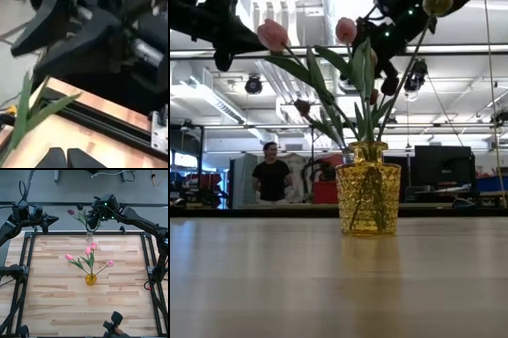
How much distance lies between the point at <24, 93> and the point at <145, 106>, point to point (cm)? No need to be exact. ~75 cm
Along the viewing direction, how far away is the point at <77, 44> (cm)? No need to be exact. ~26 cm
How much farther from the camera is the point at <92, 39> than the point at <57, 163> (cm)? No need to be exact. ~17 cm
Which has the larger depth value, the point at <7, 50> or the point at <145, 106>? the point at <7, 50>
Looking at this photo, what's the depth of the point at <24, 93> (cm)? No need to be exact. ~36 cm
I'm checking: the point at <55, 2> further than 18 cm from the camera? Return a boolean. true
